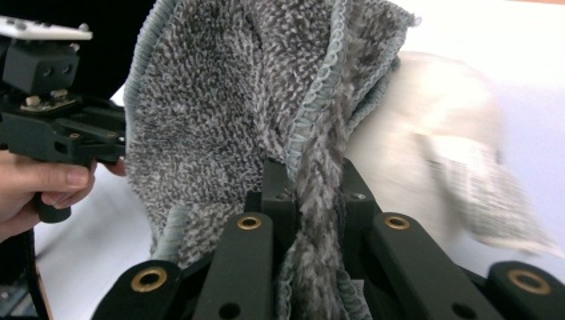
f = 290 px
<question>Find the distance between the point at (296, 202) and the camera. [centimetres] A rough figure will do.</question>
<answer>approx. 8 centimetres</answer>
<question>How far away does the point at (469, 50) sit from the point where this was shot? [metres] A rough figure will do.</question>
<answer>approx. 0.25 metres</answer>
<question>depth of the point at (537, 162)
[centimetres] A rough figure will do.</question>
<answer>approx. 19 centimetres</answer>
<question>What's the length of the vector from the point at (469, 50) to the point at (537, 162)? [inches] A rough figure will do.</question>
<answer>approx. 4 inches</answer>
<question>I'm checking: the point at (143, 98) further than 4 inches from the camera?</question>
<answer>yes</answer>
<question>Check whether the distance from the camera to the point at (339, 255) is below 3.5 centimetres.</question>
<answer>no</answer>
